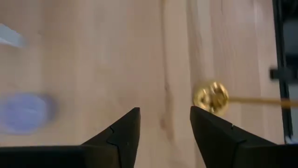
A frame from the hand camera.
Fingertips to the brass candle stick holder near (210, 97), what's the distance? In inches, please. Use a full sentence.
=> The brass candle stick holder near (210, 97) is located 7.1 inches from the end effector's fingertips.
